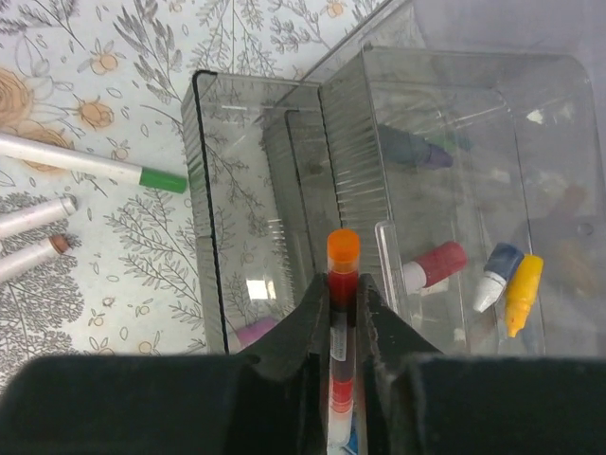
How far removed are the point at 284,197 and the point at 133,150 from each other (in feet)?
0.366

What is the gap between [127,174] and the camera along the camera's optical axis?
0.291 m

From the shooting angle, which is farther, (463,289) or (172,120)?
(172,120)

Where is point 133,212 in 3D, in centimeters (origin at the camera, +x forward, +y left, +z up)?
(30.1, 11.8, 1.0)

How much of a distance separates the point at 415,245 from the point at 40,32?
279 mm

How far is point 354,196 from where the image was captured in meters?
0.223

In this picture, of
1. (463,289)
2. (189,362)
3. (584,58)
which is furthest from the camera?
(584,58)

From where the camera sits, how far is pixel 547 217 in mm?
311

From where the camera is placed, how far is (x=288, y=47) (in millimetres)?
355

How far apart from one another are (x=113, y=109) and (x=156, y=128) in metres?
0.030

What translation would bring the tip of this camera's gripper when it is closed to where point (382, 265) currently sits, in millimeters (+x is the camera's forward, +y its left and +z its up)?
(47, -23, 2)

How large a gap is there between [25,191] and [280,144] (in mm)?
168

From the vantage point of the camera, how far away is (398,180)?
240 millimetres

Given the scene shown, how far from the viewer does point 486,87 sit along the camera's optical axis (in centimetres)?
30.5

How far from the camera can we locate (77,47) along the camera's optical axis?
0.293 meters

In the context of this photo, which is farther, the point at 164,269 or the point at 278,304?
the point at 278,304

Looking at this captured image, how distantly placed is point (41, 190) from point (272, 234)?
0.158 m

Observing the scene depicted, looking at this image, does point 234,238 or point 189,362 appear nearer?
point 189,362

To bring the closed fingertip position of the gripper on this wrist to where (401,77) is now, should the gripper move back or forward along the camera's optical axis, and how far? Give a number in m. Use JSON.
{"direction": "forward", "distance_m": 0.075}

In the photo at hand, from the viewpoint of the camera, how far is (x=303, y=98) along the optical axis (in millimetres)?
258

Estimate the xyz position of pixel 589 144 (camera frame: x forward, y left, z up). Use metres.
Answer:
(0.290, -0.219, 0.064)

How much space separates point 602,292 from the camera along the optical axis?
0.293 meters

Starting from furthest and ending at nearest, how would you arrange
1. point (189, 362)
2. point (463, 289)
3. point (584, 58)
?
1. point (584, 58)
2. point (463, 289)
3. point (189, 362)

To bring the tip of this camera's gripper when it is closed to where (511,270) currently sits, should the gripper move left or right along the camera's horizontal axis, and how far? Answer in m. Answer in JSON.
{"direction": "right", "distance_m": 0.131}

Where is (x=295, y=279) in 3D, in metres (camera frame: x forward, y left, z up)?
(0.343, 0.005, -0.043)

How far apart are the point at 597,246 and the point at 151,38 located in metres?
0.371

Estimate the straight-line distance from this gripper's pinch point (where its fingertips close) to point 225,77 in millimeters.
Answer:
139
